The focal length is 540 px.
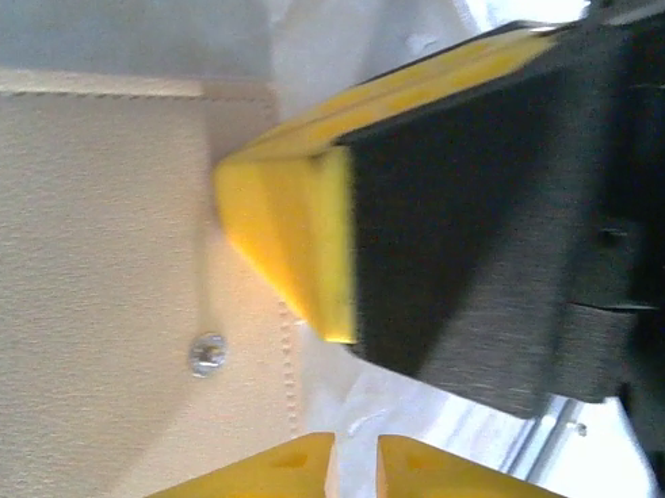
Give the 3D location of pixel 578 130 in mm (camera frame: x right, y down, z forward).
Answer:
(30, -14, 64)

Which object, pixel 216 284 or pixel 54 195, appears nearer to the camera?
pixel 54 195

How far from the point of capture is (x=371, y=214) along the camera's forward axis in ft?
0.247

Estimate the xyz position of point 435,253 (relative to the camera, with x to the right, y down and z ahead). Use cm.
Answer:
(1.5, 0.1, 7.6)

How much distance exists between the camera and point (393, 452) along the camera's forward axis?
8.1 cm

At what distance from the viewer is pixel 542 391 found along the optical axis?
8.4 cm

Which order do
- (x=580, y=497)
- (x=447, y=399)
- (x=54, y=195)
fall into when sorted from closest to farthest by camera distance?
(x=54, y=195) < (x=447, y=399) < (x=580, y=497)

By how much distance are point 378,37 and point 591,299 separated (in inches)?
4.08

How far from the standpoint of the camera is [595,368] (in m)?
0.085

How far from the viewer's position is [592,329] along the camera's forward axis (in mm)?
81

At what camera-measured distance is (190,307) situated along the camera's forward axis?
123 mm

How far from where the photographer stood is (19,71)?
0.301 feet

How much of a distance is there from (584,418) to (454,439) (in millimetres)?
186

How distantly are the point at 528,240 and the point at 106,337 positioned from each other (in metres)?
0.085

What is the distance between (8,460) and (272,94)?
0.095 metres

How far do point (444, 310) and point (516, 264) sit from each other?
13 millimetres

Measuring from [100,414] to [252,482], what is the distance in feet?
0.180

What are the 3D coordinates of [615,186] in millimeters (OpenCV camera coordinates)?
(40, -9, 74)

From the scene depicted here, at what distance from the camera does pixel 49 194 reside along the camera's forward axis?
98 mm

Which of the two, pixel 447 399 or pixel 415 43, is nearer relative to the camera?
pixel 415 43

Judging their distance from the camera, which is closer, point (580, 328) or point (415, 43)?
point (580, 328)

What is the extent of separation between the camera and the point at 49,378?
0.103 metres

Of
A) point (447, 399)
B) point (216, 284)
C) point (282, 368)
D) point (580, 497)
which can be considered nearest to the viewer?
point (216, 284)
